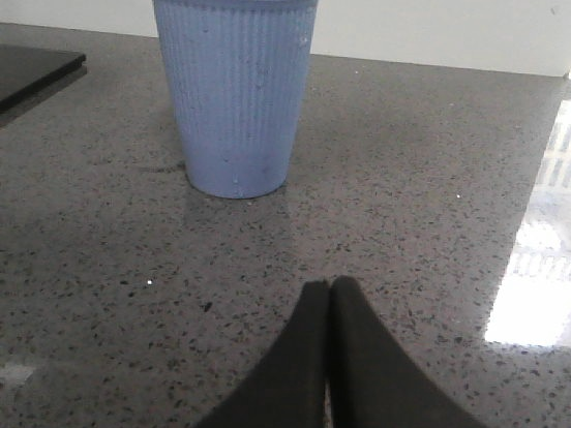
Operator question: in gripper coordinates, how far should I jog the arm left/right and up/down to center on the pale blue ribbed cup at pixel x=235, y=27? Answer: Left: 4.2 cm / up: 5.5 cm.
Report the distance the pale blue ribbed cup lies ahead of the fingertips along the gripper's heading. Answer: 13.0 cm.
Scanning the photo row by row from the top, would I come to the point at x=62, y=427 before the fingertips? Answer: No.
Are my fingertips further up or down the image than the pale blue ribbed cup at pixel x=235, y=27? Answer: Down.
